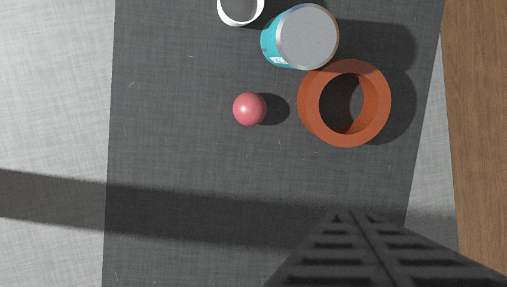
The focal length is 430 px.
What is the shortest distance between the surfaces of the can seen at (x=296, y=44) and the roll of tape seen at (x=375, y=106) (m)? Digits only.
0.017
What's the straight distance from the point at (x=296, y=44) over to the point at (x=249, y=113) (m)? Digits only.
0.119
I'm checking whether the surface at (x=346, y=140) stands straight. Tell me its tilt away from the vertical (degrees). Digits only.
90
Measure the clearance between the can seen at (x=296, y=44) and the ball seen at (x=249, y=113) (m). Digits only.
0.042
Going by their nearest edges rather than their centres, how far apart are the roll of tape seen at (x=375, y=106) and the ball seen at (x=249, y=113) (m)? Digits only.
0.044
